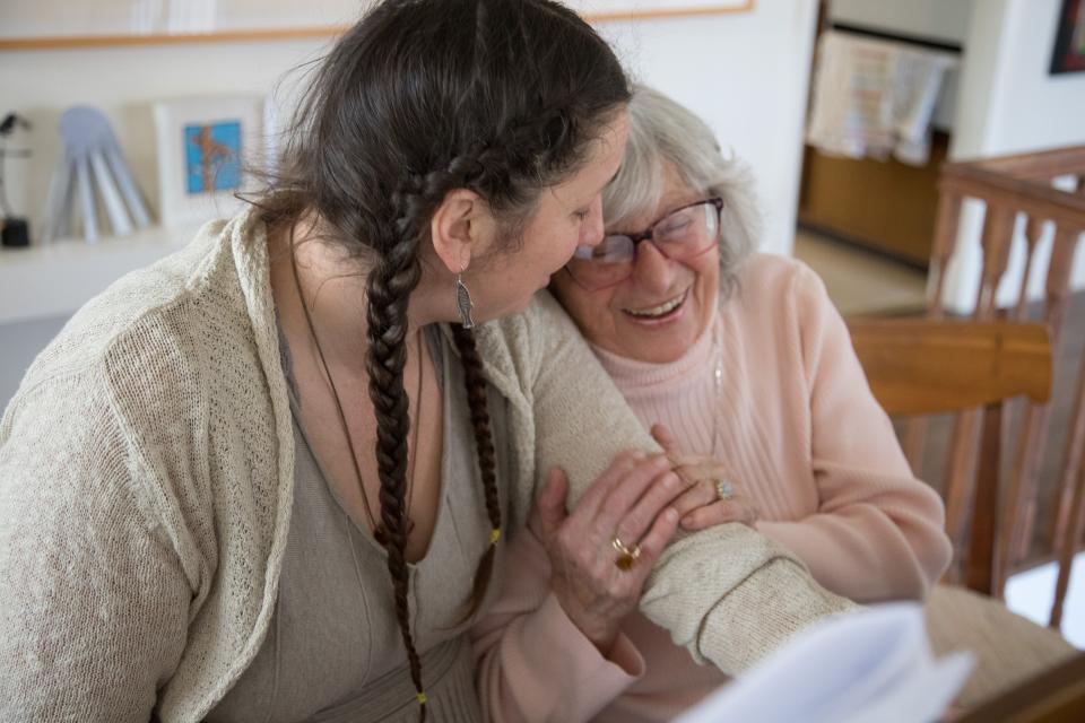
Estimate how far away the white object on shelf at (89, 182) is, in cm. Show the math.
Edges: (90, 106), (90, 241)
Actual size ≈ 32.9 cm
Size in pixels = 241 - 106 = 135 px
Focal length ≈ 1100 px
Distance = focal length * actual size / size in pixels = 1100 * 32.9 / 135 = 268.1 cm
